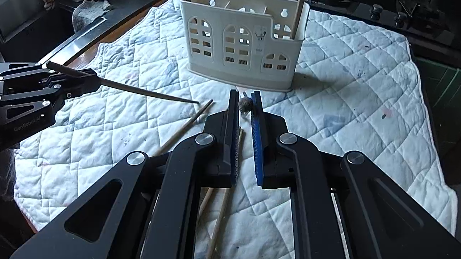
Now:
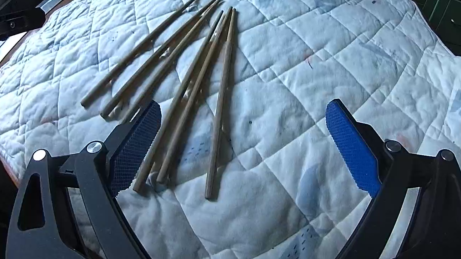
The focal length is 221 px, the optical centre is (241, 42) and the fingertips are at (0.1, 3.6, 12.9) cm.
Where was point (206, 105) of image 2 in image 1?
[205, 230]
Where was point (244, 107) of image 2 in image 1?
[235, 236]
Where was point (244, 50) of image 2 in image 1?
[244, 181]
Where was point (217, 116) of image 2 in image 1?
[212, 239]
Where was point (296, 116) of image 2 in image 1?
[274, 247]
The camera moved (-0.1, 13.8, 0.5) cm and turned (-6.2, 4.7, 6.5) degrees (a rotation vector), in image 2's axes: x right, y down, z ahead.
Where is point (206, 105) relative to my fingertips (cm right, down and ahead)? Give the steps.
In image 1: (205, 230)
Lens distortion: too large to triangulate
Depth by eye ≈ 19.1 cm
Right of the camera ≈ -3.1 cm
Down from the camera ≈ 5.7 cm
From the fingertips = (right, down, depth) - fingertips = (-3.1, 5.7, 19.1) - (0.1, 3.6, 12.9) = (-3.2, 2.1, 6.2) cm
Would the fingertips close on that exact spot? no
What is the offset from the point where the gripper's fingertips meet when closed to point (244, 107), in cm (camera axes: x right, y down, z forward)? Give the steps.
In image 1: (235, 236)
Lens distortion: too large to triangulate
Depth by eye ≈ 19.1 cm
Right of the camera ≈ 0.3 cm
Down from the camera ≈ 5.8 cm
From the fingertips = (right, down, depth) - fingertips = (0.3, 5.8, 19.1) - (0.1, 3.6, 12.9) = (0.2, 2.2, 6.2) cm
Would the fingertips close on that exact spot? no
